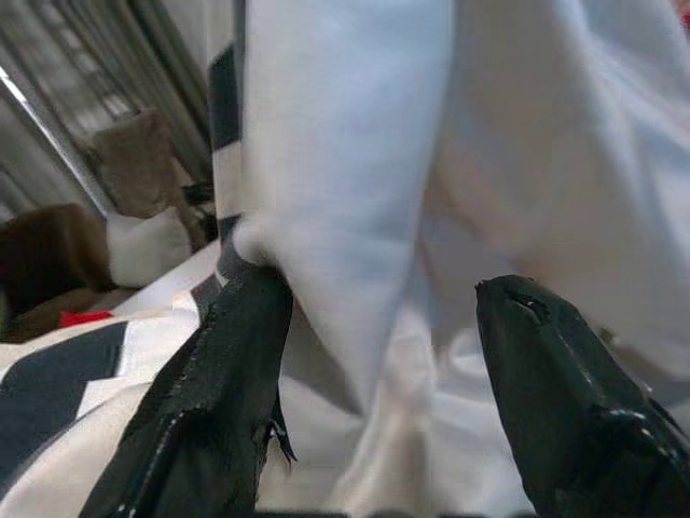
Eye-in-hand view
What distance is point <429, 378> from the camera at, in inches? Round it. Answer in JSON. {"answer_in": 6}
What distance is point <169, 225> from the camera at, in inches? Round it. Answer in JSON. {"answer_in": 38}
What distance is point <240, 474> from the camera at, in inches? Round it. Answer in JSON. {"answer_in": 3}
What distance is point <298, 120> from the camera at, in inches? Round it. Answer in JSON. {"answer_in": 3}
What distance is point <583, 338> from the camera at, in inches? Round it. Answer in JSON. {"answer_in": 3}
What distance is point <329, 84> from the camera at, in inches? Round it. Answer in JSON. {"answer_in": 3}
